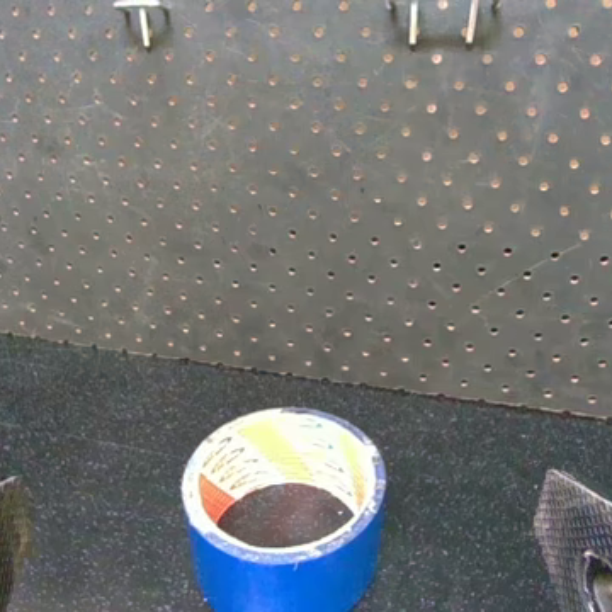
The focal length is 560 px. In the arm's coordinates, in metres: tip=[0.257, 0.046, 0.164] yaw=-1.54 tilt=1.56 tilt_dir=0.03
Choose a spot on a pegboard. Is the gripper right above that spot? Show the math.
Pegboard: at (507, 221)
Spot straight below the gripper: below the picture
Offset right in the picture: about 0.120 m
Offset up in the picture: about 0.226 m
Picture right, in the arm's axes = (cos(yaw), sin(yaw)) = (cos(-1.54), sin(-1.54)) = (0.031, -1.000)
Picture up, in the arm's axes = (-sin(yaw), cos(yaw)) = (1.000, 0.031)
Move = offset right * picture right + offset up * picture up = 0.120 * (0.031, -1.000) + 0.226 * (1.000, 0.031) = (0.230, -0.113) m
Goal = tip + move = (0.257, 0.046) + (0.230, -0.113) = (0.487, -0.067) m
Length of the move = sqrt(0.230^2 + (-0.113)^2) = 0.256 m
Lined up (within 0.02 m)? 0.256 >= 0.02, so no
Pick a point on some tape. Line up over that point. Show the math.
Tape: at (283, 444)
Spot straight below the gripper: below the picture
Offset right in the picture: about -0.005 m
Offset up in the picture: about 0.144 m
Picture right, in the arm's axes = (cos(yaw), sin(yaw)) = (cos(-1.54), sin(-1.54)) = (0.031, -1.000)
Picture up, in the arm's axes = (-sin(yaw), cos(yaw)) = (1.000, 0.031)
Move = offset right * picture right + offset up * picture up = -0.005 * (0.031, -1.000) + 0.144 * (1.000, 0.031) = (0.144, 0.009) m
Goal = tip + move = (0.257, 0.046) + (0.144, 0.009) = (0.401, 0.055) m
Length of the move = sqrt(0.144^2 + 0.009^2) = 0.144 m
Lined up to begin with (within 0.02 m)? 0.144 >= 0.02, so no
